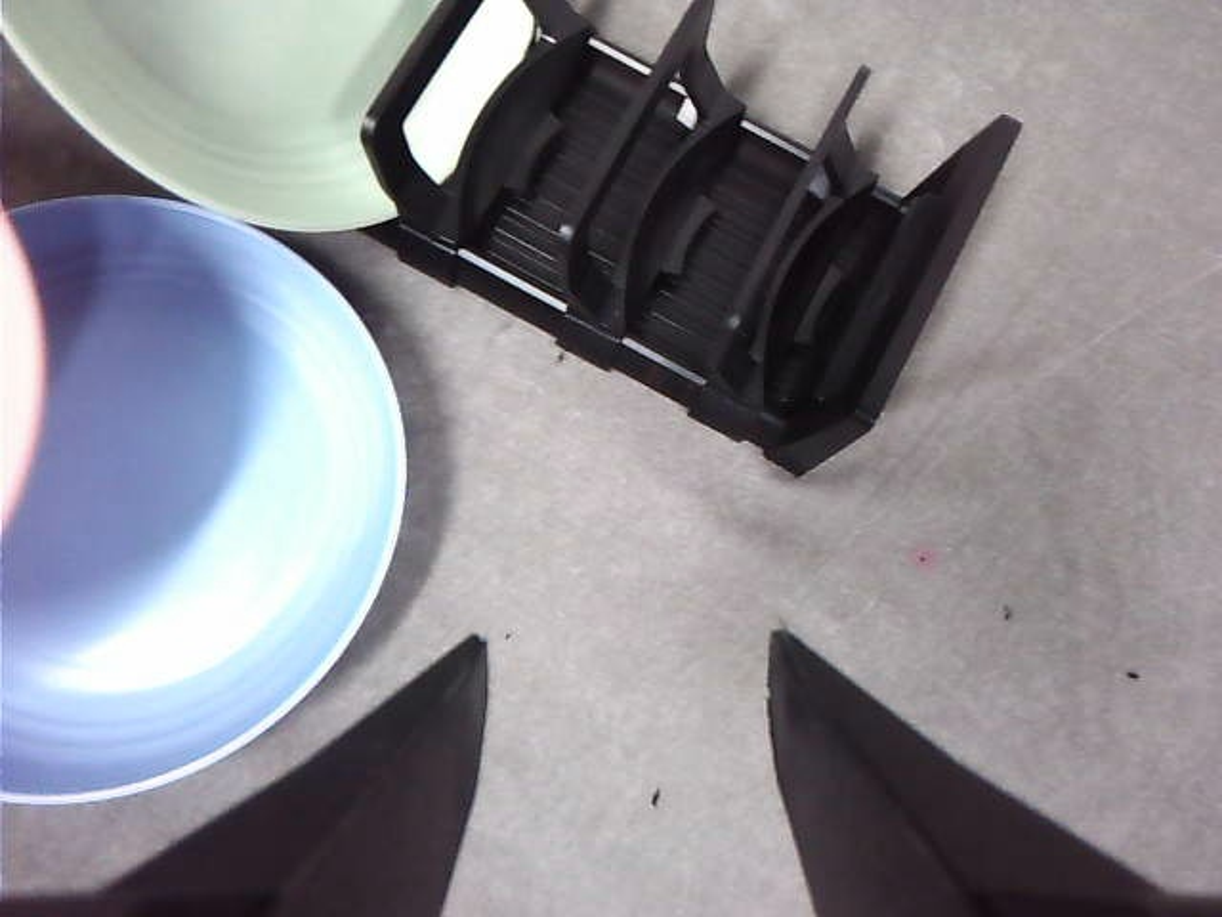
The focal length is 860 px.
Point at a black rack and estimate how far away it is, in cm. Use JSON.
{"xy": [728, 266], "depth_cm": 34.0}
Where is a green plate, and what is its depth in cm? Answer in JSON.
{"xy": [235, 100], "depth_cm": 28.1}
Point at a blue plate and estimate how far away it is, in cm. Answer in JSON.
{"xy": [201, 533], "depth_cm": 30.3}
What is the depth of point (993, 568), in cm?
33.1
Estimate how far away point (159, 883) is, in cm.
6.8
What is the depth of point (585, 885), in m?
0.298
